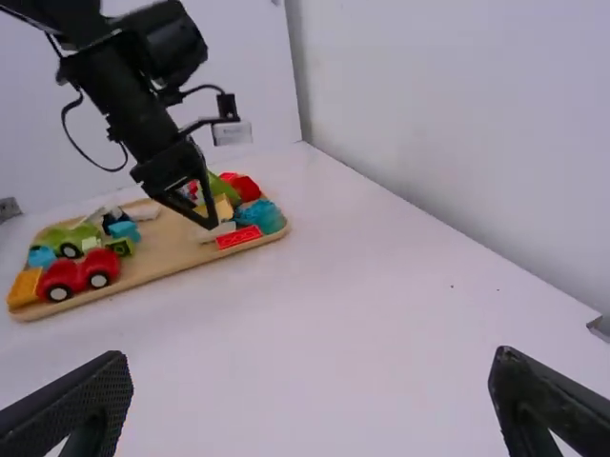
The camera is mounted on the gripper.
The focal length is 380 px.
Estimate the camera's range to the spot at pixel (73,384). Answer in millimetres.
74 mm.

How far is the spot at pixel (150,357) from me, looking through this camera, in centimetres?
38.3 cm.

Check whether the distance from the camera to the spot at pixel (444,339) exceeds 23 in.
No.

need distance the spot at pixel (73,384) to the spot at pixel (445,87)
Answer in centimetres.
52.9 cm.

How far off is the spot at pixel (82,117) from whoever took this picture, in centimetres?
70.2 cm.

